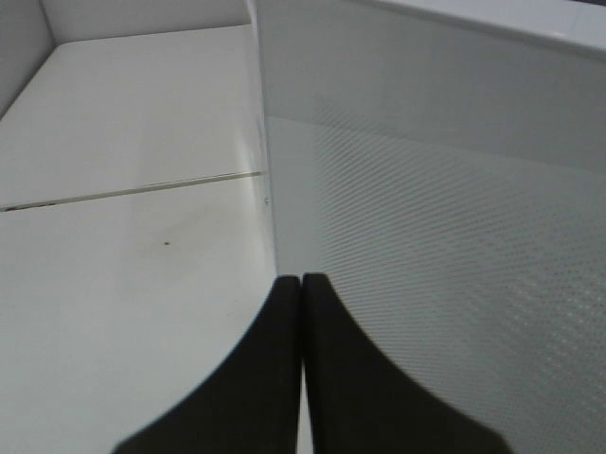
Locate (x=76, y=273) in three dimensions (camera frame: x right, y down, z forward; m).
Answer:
(-0.203, 0.061, 0.426)

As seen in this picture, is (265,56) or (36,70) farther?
(36,70)

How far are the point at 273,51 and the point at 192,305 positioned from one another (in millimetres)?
241

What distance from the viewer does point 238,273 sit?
16.35 inches

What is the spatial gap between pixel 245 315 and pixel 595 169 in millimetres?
297

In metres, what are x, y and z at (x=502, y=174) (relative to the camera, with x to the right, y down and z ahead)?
(0.062, -0.010, 0.144)

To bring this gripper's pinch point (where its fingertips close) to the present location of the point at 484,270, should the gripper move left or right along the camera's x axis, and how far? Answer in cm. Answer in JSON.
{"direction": "right", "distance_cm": 6.5}

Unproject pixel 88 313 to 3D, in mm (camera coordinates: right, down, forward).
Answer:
(-174, 88, 386)

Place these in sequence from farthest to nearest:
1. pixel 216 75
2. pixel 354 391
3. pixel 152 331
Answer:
pixel 216 75 → pixel 152 331 → pixel 354 391

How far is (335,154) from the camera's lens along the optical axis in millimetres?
211

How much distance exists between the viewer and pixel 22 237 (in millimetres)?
473

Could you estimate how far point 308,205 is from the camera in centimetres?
25.3

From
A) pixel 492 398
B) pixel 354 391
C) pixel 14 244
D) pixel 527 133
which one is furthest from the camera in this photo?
pixel 14 244

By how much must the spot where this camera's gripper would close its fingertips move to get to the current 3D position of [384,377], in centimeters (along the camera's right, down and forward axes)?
(1.3, -0.5, -4.7)

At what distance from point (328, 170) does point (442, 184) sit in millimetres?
68

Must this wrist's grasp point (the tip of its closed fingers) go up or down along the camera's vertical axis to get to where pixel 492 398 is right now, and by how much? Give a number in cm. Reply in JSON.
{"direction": "down", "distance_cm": 4.6}

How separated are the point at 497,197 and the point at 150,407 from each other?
0.269 metres

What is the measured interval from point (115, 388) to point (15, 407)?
6.6 centimetres

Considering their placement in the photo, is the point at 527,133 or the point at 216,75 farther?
the point at 216,75

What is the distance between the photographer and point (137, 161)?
1.934ft

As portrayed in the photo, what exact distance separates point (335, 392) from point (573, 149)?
95 millimetres

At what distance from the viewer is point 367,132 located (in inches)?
7.32

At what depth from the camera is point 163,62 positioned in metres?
0.892

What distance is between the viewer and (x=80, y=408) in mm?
317

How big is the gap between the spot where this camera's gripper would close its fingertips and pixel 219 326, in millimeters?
262

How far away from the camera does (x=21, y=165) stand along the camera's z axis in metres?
0.595

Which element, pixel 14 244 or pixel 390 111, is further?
pixel 14 244
